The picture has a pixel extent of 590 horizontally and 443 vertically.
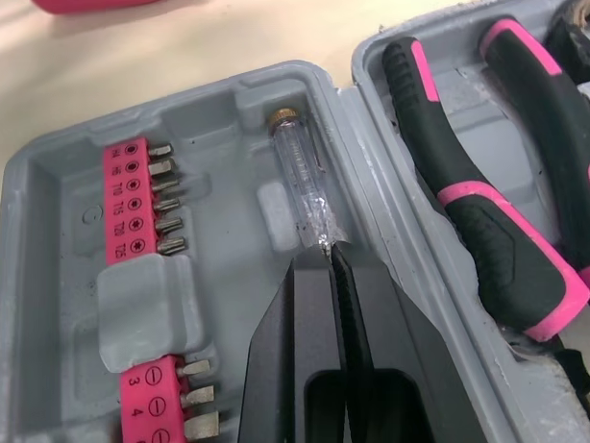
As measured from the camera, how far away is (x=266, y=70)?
13.6 cm

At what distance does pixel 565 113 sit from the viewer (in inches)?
4.49

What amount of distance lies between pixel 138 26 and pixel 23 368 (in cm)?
16.7

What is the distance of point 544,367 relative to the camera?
0.302ft

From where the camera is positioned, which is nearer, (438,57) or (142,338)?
(142,338)

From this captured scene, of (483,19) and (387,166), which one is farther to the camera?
(483,19)

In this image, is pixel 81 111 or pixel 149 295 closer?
pixel 149 295

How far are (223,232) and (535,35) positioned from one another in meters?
0.13

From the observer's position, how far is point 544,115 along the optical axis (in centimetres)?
11.8

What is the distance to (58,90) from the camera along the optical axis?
0.596ft

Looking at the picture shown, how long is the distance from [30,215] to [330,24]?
146 millimetres

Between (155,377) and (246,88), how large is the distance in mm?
98

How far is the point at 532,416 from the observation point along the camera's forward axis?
88 millimetres

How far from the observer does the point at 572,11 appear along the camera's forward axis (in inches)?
5.25

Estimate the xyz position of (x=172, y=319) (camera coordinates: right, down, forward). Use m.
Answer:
(-0.035, 0.028, 0.107)

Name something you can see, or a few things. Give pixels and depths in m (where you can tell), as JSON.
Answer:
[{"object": "tool case", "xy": [39, 229], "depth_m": 0.130}, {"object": "clear screwdriver", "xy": [301, 172]}]

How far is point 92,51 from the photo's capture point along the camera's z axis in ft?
0.62

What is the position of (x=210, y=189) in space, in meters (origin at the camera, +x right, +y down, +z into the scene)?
(-0.030, -0.011, 0.135)
